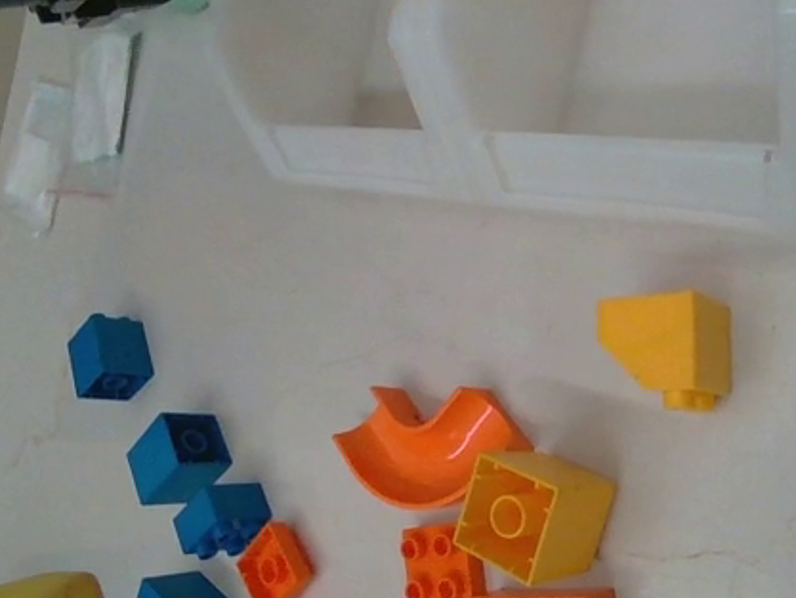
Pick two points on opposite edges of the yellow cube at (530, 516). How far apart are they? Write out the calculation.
Actual size ≈ 4.8 cm
Edges: (466, 497), (601, 539)
Apparent size = √((601 − 466)² + (539 − 497)²) = 141 px
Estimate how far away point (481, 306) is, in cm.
30.0
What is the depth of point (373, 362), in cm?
33.3
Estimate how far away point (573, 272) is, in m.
0.277
